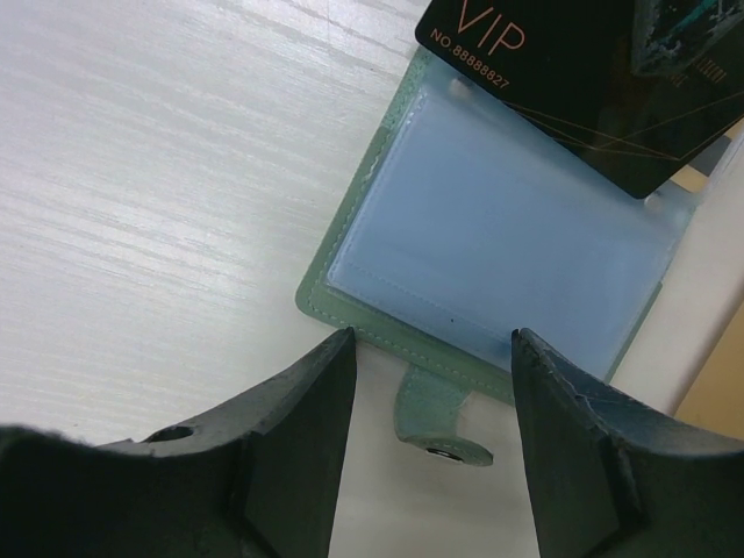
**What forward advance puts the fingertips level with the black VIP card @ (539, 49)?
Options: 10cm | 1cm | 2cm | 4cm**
4cm

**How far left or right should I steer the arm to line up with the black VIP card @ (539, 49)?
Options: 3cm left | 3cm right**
3cm right

